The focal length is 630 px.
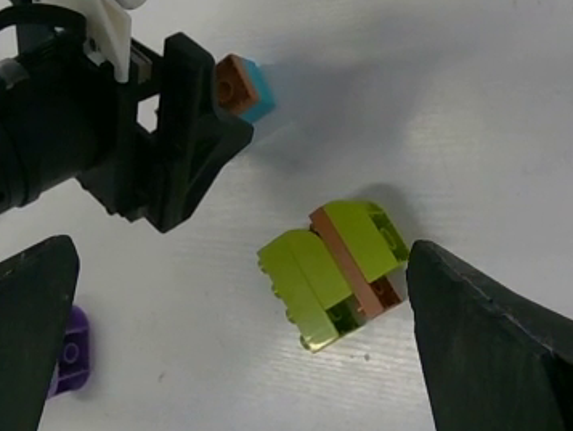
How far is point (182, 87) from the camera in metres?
0.25

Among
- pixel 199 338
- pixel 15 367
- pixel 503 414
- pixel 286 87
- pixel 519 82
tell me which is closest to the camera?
pixel 503 414

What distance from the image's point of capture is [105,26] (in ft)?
0.70

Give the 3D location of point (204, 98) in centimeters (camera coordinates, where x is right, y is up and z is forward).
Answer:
(-3.5, 4.9, 26.1)

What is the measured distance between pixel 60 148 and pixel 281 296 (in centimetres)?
15.2

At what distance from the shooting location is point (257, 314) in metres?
0.39

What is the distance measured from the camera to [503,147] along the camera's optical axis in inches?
12.78

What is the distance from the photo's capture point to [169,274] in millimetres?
420

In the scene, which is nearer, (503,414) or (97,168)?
(503,414)

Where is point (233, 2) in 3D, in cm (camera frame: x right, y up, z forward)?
(-3.4, 13.6, 39.3)

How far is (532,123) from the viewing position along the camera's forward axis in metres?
0.32

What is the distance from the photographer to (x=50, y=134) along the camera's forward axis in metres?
0.24

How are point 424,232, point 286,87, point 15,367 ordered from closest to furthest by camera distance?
1. point 15,367
2. point 424,232
3. point 286,87

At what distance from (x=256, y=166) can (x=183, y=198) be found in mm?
98

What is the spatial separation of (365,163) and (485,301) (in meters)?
0.26

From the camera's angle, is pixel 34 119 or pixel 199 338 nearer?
pixel 34 119

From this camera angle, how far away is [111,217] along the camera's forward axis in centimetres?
44.1

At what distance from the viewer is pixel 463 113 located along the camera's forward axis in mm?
333

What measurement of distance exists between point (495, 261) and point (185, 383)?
0.21 metres

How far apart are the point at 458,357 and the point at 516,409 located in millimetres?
25

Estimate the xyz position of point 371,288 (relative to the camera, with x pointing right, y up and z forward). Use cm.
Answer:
(4.3, -3.7, 32.7)

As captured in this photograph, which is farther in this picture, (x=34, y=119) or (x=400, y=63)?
(x=400, y=63)

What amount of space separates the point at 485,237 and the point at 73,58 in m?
0.22
